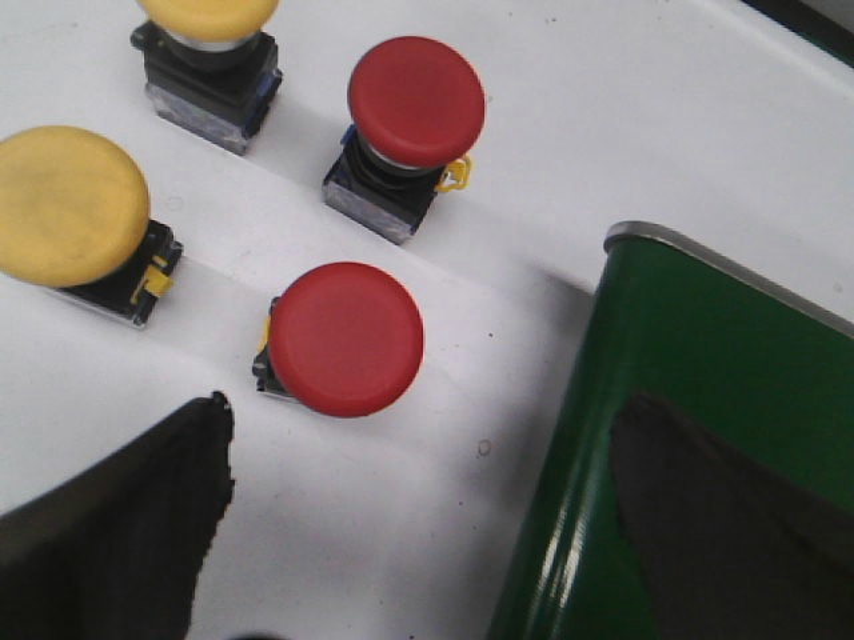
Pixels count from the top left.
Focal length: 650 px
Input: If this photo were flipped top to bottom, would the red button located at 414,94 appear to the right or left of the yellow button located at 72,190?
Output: right
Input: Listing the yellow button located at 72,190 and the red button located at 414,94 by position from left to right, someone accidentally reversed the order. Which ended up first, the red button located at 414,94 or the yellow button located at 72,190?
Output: the red button
